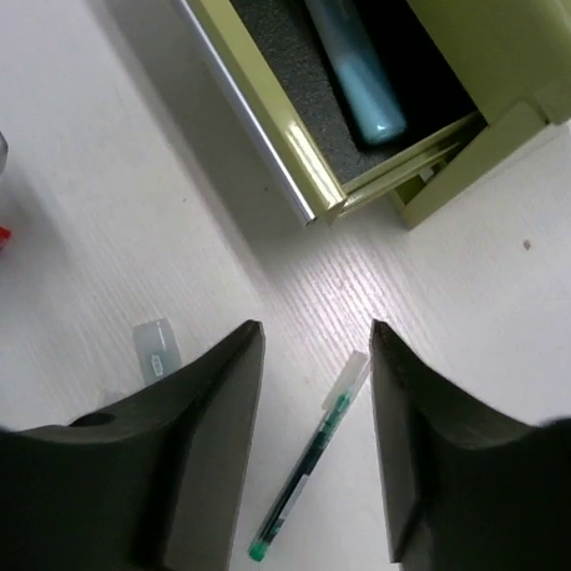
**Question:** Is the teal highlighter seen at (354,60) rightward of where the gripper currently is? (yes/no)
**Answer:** yes

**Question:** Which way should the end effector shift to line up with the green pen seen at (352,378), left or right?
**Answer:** right

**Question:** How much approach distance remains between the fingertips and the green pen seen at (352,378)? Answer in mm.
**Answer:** 70 millimetres

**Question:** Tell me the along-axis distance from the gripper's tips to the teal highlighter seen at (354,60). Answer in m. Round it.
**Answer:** 0.15 metres

